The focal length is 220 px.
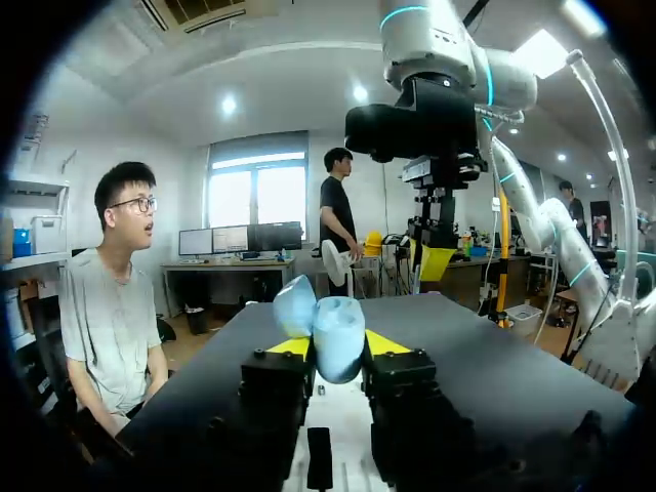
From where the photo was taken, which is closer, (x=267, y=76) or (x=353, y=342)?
(x=353, y=342)

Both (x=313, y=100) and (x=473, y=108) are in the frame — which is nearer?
(x=473, y=108)

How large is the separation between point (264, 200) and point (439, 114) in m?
2.947

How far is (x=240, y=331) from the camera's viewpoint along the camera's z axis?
466 millimetres

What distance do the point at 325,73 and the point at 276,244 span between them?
194.0 cm

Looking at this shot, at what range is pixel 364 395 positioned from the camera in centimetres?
24.2

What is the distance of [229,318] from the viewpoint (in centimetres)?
223.4

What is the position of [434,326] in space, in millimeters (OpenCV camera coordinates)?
(229, 180, 454)

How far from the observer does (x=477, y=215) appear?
2702 mm

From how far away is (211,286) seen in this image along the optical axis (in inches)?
102.91

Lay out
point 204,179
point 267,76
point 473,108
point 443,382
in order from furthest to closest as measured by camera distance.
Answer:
point 204,179, point 267,76, point 443,382, point 473,108

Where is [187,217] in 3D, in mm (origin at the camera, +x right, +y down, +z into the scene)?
(-2175, -476, 2539)

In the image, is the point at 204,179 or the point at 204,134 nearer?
the point at 204,134

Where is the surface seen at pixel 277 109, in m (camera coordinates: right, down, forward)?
(-0.719, -1.683, 2.092)

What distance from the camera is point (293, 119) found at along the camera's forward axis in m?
2.361

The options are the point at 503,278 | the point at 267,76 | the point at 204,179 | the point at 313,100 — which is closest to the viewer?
the point at 503,278

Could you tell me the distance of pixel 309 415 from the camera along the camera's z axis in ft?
0.668

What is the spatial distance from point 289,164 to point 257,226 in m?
1.005

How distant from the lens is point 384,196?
2.755 meters

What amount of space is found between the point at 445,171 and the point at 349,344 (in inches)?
5.38

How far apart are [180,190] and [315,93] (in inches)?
86.65

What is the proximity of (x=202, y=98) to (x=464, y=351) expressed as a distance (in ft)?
9.263

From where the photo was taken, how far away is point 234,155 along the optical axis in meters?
2.663
